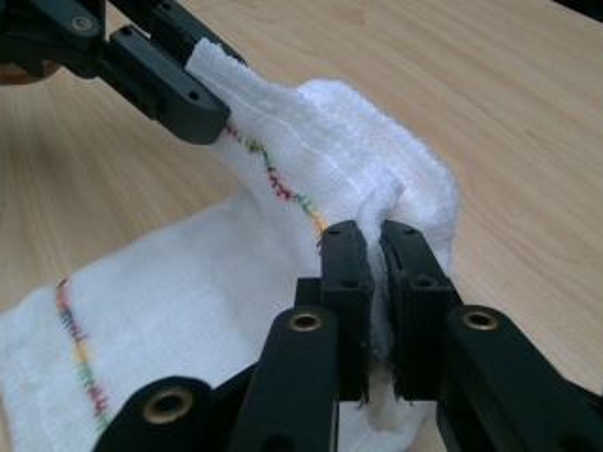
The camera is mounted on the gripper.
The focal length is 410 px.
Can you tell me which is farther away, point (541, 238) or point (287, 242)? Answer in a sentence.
Point (541, 238) is further.
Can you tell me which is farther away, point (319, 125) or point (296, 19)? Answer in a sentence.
Point (296, 19) is further.
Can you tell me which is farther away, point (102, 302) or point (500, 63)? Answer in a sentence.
Point (500, 63) is further.
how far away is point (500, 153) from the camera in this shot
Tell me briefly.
Roughly 24.4 cm from the viewpoint.
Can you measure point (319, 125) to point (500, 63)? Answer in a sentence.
They're about 26.8 cm apart.
